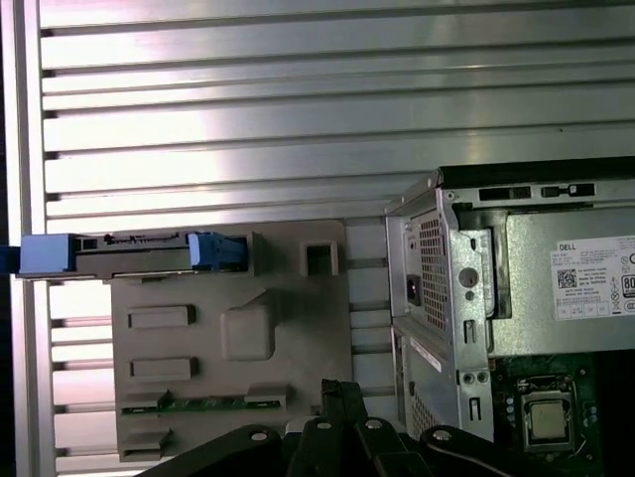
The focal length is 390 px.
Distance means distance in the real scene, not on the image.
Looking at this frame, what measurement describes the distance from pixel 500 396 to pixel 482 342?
185 millimetres

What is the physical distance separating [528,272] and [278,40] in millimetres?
306

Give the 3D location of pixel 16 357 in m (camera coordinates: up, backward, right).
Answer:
(-0.106, -0.363, -0.282)

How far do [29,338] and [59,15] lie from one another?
309mm

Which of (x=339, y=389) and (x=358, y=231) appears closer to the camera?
(x=339, y=389)

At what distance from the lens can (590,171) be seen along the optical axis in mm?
199

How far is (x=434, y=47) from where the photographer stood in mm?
373

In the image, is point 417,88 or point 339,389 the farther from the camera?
point 417,88

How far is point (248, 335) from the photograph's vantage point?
220 mm

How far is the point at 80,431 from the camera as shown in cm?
36.0

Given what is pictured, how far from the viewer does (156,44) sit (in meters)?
0.373

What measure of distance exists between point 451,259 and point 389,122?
21.5 centimetres

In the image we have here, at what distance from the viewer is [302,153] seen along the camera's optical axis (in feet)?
1.213

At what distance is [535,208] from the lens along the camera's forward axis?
0.676 feet

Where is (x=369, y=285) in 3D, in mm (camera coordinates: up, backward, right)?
(-39, -365, 48)

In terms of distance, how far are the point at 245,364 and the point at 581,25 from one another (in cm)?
45.3

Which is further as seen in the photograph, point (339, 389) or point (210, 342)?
point (210, 342)

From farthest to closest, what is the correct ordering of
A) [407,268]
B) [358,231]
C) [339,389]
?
[358,231] → [407,268] → [339,389]

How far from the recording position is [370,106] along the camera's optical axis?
371 mm

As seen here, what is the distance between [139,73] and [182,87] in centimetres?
4.4

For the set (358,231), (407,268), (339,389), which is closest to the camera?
(339,389)

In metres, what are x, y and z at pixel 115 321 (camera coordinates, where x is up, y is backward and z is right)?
(-0.071, -0.356, -0.185)

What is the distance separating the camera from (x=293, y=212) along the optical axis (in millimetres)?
368
